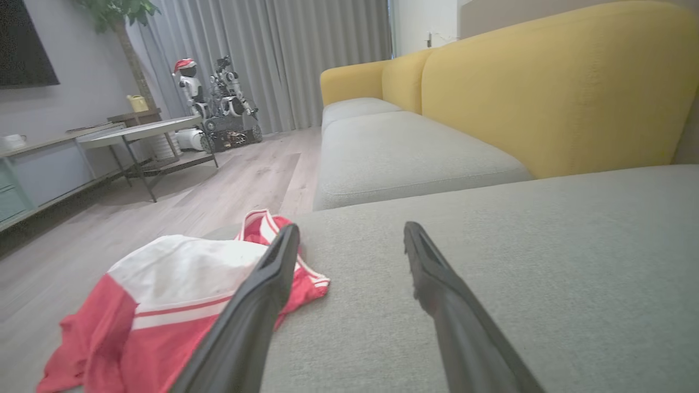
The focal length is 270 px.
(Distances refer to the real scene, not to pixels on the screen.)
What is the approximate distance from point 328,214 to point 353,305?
23.8 cm

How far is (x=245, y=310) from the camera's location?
68 millimetres

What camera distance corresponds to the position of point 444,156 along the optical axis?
2.325 feet

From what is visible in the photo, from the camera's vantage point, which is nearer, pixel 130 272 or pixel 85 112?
pixel 130 272

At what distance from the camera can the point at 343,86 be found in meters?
2.714

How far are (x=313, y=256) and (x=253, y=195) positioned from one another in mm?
1391

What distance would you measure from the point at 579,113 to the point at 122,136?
7.049ft

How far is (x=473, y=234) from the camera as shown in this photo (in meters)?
0.342

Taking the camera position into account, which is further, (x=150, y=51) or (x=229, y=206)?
(x=150, y=51)

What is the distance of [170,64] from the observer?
324.5 cm

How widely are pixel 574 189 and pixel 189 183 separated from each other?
2275 mm

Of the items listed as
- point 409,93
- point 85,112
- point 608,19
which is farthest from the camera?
point 85,112

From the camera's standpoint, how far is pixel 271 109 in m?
3.539

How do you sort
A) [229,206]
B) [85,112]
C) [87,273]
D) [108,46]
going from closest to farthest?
[87,273] < [229,206] < [85,112] < [108,46]

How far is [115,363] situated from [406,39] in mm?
3198

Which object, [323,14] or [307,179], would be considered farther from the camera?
[323,14]

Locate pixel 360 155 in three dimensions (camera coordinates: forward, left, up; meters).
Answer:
(0.805, -0.031, 0.159)

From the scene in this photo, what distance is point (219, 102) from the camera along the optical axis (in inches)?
122.02

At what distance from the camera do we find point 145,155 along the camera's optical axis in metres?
2.909

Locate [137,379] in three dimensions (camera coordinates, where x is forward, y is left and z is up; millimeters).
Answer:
(201, 167, -134)

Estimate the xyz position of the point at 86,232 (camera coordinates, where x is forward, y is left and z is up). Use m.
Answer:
(1.457, 1.499, -0.138)

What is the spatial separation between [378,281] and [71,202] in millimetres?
2829

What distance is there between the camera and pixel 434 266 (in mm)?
81
